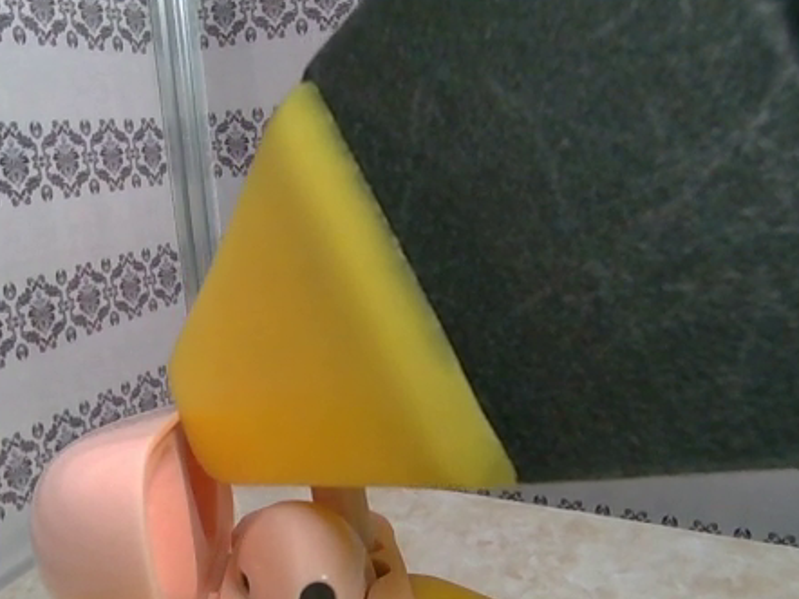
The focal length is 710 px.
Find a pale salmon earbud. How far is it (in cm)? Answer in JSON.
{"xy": [302, 570], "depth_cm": 6.2}
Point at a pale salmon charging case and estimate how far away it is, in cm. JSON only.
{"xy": [132, 522], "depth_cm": 6.3}
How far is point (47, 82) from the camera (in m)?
0.641
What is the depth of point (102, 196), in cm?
70.9
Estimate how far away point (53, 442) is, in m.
0.678
